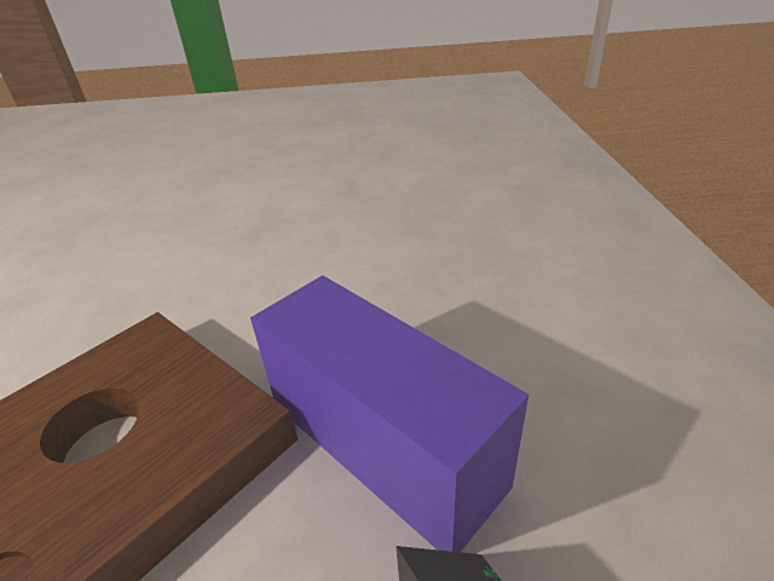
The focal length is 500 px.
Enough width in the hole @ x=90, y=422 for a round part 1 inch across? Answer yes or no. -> Yes.
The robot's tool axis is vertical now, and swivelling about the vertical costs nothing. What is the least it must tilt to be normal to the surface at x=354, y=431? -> 90°.
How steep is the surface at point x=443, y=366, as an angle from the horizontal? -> 0°.
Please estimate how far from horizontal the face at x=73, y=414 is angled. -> 90°.
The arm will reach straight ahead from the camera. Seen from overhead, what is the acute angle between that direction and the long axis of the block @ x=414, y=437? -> 44°.
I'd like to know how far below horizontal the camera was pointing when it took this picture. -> 37°.
